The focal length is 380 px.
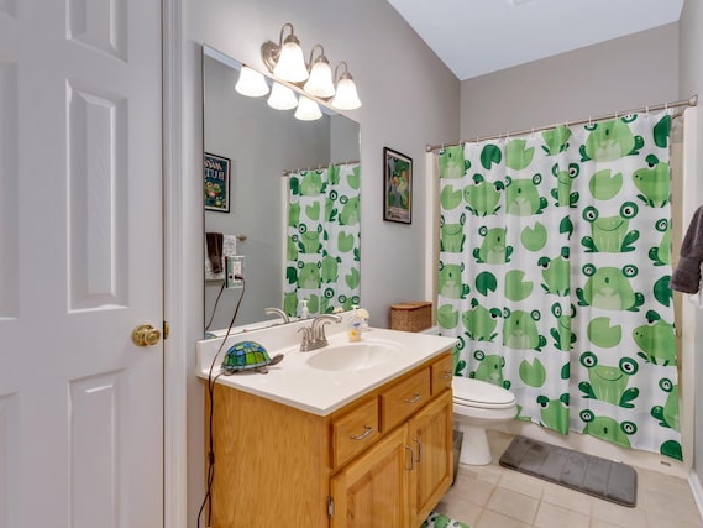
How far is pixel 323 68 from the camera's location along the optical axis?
1.60 m

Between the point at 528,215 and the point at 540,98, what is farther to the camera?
the point at 540,98

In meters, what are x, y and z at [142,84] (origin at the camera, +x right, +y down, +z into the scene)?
(-0.63, -0.54, 1.14)

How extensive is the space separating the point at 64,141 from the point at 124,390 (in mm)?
705

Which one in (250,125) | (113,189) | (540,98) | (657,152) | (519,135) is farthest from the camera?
(540,98)

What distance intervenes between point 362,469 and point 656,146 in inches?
85.9

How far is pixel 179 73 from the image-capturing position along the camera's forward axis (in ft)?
3.90

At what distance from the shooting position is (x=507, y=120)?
119 inches

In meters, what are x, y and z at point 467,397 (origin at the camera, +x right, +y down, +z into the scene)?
(0.64, 0.73, 2.06)

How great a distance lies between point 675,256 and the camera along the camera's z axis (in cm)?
218

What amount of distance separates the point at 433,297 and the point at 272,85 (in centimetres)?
181

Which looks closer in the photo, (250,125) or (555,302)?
(250,125)

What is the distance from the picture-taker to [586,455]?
220 centimetres

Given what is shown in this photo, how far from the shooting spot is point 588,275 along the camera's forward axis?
217 cm

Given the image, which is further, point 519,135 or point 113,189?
point 519,135

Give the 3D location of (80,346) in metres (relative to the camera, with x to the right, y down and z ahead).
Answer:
(-0.73, 0.22, 1.01)

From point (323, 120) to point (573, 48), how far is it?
216 cm

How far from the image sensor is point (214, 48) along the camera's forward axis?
129 cm

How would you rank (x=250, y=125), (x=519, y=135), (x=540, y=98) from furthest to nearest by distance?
1. (x=540, y=98)
2. (x=519, y=135)
3. (x=250, y=125)

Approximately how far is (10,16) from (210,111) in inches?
20.6

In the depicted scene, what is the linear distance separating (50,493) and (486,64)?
3.45 meters

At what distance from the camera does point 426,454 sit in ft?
4.97

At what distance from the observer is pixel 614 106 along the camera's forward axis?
8.57 feet
